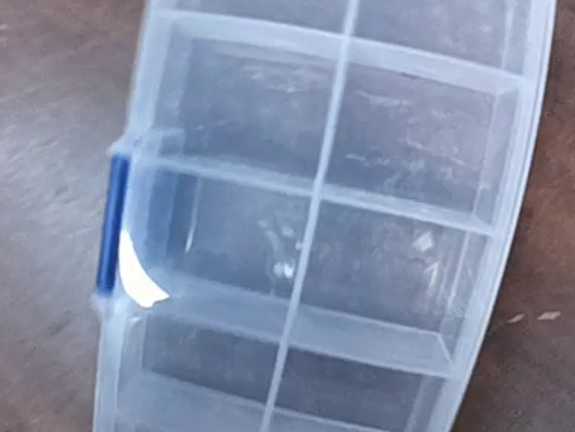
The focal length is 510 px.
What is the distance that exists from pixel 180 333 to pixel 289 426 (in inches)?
1.25

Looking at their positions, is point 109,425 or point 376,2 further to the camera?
point 109,425

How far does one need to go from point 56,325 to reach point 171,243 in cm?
3.7

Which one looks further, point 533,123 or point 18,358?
point 18,358

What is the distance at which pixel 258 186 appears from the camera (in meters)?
0.100

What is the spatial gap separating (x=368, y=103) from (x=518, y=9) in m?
0.037

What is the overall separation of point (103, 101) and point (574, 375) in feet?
0.390

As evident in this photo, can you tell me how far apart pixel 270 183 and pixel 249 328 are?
0.100 ft

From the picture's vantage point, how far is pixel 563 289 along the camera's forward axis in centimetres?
9.7

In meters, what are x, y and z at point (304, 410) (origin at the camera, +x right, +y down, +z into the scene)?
(0.004, 0.042, 0.106)

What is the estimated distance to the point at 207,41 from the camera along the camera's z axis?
0.097m

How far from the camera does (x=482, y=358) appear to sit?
10.1 cm

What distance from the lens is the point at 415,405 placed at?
0.103 meters

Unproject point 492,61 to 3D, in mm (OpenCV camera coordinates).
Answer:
(40, -30, 91)

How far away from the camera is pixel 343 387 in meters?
0.104

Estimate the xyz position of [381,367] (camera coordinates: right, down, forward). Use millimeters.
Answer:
(20, 31, 103)

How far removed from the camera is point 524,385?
0.100 metres

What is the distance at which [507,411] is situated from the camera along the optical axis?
10.2 cm

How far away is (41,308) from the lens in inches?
4.32

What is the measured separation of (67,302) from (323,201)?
0.204 feet
